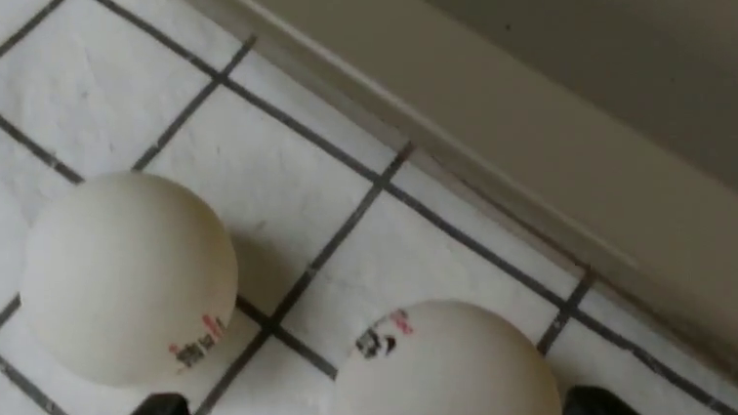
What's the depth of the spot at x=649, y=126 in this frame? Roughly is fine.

0.20 m

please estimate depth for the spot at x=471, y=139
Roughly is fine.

0.10 m

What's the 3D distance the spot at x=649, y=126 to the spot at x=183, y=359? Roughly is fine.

0.12 m

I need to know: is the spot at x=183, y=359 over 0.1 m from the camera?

yes

